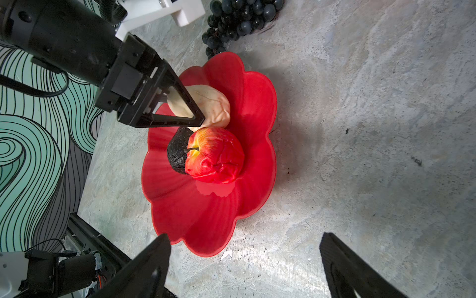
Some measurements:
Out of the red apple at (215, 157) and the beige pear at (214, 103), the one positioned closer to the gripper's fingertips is the red apple.
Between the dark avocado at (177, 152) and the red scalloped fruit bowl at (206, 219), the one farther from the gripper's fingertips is the dark avocado.
